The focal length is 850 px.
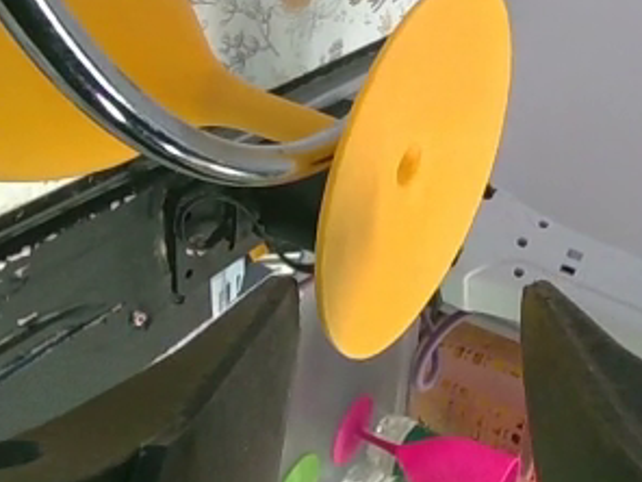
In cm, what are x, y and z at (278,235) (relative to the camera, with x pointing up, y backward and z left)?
(0.4, -56.4, 2.6)

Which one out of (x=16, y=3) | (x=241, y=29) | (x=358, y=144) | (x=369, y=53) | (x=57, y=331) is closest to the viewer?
(x=16, y=3)

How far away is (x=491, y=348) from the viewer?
0.92m

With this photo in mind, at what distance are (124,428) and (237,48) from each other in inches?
17.24

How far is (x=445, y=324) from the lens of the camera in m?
0.95

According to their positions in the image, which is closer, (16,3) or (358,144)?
(16,3)

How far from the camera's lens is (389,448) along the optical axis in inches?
33.92

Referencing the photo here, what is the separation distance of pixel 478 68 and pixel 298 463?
668 millimetres

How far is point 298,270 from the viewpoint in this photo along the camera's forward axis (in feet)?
2.10

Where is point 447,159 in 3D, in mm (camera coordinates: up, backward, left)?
(17, -175, -27)

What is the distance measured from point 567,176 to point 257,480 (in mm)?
734

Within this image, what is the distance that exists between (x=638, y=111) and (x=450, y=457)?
1.217 ft

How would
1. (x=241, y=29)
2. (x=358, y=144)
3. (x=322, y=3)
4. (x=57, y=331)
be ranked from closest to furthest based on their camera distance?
(x=358, y=144) → (x=57, y=331) → (x=241, y=29) → (x=322, y=3)

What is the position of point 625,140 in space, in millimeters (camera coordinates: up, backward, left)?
(93, -751, -282)

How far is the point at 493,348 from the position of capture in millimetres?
922

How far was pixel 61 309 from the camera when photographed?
0.46m

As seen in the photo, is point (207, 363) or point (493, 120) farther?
point (493, 120)

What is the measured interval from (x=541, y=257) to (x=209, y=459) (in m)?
0.40

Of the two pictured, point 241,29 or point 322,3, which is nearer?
point 241,29

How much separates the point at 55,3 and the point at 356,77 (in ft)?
1.87

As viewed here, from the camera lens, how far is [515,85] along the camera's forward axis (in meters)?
0.79

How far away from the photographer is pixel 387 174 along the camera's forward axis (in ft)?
0.50

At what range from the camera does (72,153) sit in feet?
0.66
